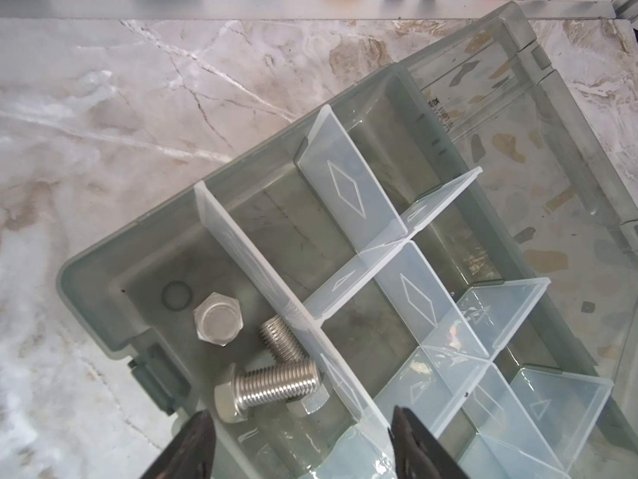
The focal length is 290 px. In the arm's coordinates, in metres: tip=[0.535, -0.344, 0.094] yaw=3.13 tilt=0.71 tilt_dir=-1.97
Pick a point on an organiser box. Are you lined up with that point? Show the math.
Organiser box: pixel (94, 295)
Where the gripper would land, going straight down: (267, 389)
Gap right in the image ≈ -0.072 m
Gap up in the image ≈ 0.042 m
Image right, in the arm's axes = (cos(yaw), sin(yaw)) = (cos(3.13), sin(3.13)) = (-1.000, 0.012)
Image up, in the arm's axes = (-sin(yaw), cos(yaw)) = (-0.012, -1.000)
Move = gap right × image right + gap up × image up = -0.072 × (-1.000, 0.012) + 0.042 × (-0.012, -1.000) = (0.071, -0.043) m
Goal = tip + move = (0.535, -0.344) + (0.071, -0.043) = (0.606, -0.387) m
Distance to move = √(0.071² + (-0.043)²) = 0.083 m
Lined up (within 0.02 m)? 0.083 ≥ 0.02, so no
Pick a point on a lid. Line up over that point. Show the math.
Lid: pixel (569, 170)
Where the gripper would land, going straight down: (267, 389)
Gap right in the image ≈ 0.288 m
Gap up in the image ≈ 0.161 m
Image right, in the arm's axes = (cos(yaw), sin(yaw)) = (cos(3.13), sin(3.13)) = (-1.000, 0.012)
Image up, in the arm's axes = (-sin(yaw), cos(yaw)) = (-0.012, -1.000)
Move = gap right × image right + gap up × image up = 0.288 × (-1.000, 0.012) + 0.161 × (-0.012, -1.000) = (-0.290, -0.158) m
Goal = tip + move = (0.535, -0.344) + (-0.290, -0.158) = (0.245, -0.502) m
Distance to move = √((-0.290)² + (-0.158)²) = 0.330 m
Lined up before the move (within 0.02 m)? 0.330 ≥ 0.02, so no
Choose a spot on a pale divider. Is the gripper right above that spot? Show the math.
Pale divider: pixel (349, 183)
Where the gripper would land, going straight down: (267, 389)
Gap right in the image ≈ 0.038 m
Gap up in the image ≈ 0.099 m
Image right, in the arm's axes = (cos(yaw), sin(yaw)) = (cos(3.13), sin(3.13)) = (-1.000, 0.012)
Image up, in the arm's axes = (-sin(yaw), cos(yaw)) = (-0.012, -1.000)
Move = gap right × image right + gap up × image up = 0.038 × (-1.000, 0.012) + 0.099 × (-0.012, -1.000) = (-0.039, -0.099) m
Goal = tip + move = (0.535, -0.344) + (-0.039, -0.099) = (0.496, -0.443) m
Distance to move = √((-0.039)² + (-0.099)²) = 0.106 m
Lined up (within 0.02 m)? 0.106 ≥ 0.02, so no
